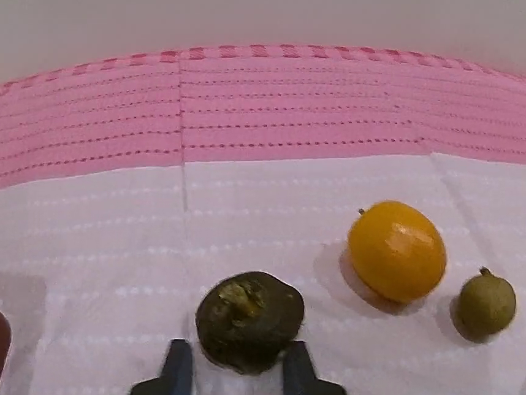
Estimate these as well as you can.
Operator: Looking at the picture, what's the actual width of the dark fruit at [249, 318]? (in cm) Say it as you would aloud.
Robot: three centimetres
